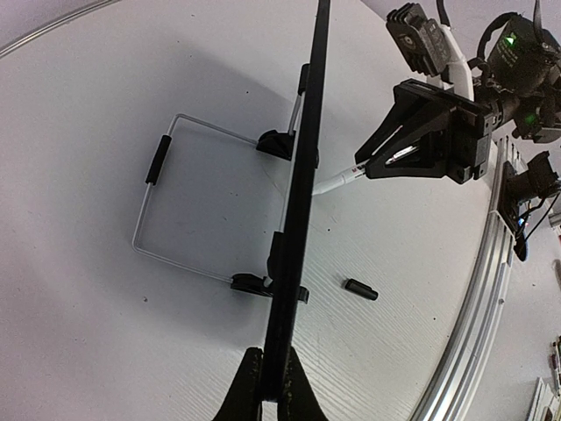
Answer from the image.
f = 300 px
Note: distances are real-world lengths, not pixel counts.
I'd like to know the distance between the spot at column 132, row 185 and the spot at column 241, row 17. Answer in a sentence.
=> Taking depth into account, the spot at column 132, row 185 and the spot at column 241, row 17 are 0.338 m apart.
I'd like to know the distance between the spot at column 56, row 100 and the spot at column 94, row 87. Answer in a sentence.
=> Taking depth into account, the spot at column 56, row 100 and the spot at column 94, row 87 are 0.049 m apart.
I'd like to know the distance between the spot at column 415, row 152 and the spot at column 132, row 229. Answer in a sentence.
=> Taking depth into account, the spot at column 415, row 152 and the spot at column 132, row 229 are 0.260 m apart.
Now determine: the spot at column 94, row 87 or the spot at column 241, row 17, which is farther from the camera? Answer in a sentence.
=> As for the spot at column 94, row 87 and the spot at column 241, row 17, the farther away is the spot at column 241, row 17.
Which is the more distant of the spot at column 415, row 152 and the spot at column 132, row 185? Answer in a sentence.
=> Between the spot at column 415, row 152 and the spot at column 132, row 185, the greater distance from the camera belongs to the spot at column 132, row 185.
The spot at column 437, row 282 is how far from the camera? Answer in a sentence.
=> The camera sees the spot at column 437, row 282 at a depth of 0.369 m.
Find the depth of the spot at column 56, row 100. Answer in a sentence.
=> The camera's distance to the spot at column 56, row 100 comes out to 0.267 m.
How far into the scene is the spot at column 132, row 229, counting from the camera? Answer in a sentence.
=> The camera's distance to the spot at column 132, row 229 comes out to 0.257 m.
